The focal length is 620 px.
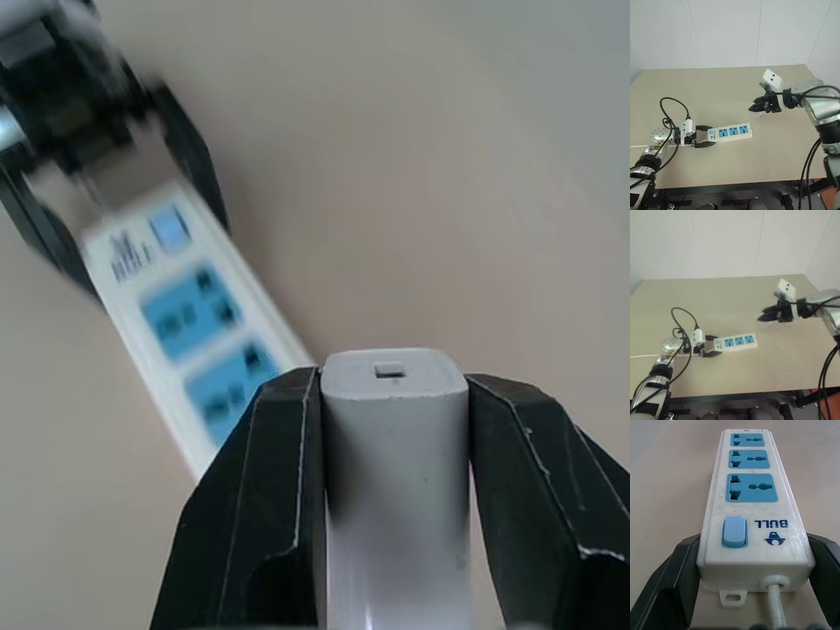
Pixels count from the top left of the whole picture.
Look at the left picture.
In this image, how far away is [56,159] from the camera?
28.1 cm

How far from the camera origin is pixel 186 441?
8.99 inches

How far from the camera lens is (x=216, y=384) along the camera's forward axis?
9.27 inches

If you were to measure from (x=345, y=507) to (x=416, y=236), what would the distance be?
0.231 meters

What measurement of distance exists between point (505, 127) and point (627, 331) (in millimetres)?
135

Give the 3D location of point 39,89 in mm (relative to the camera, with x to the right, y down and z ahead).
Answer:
(-110, -90, 253)

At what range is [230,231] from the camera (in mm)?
303

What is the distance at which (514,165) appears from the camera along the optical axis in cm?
33.2

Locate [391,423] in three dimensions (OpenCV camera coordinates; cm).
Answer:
(1.1, 1.6, 8.7)

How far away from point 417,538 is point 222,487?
0.041 m

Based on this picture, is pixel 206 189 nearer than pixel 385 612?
No

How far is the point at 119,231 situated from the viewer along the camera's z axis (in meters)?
0.264

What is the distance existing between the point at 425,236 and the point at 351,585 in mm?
233

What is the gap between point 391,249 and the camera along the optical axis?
304 mm

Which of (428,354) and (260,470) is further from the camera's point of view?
(428,354)

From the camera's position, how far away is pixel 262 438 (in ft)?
0.239

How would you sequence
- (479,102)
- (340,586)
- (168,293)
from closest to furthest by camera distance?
(340,586) → (168,293) → (479,102)
